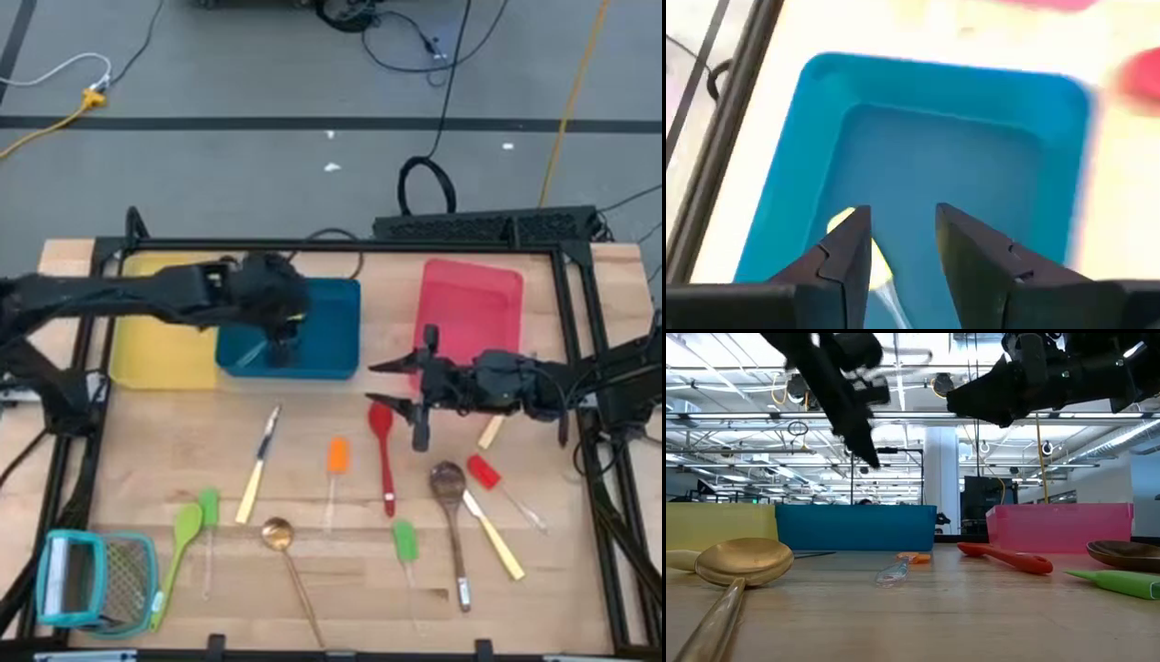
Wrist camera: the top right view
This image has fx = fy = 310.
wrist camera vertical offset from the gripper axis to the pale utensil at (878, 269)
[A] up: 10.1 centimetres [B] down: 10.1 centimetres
B
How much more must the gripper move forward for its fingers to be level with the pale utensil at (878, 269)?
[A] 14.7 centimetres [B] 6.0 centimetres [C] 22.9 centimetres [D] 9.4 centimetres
D
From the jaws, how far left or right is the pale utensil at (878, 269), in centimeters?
Left: 0.6 centimetres
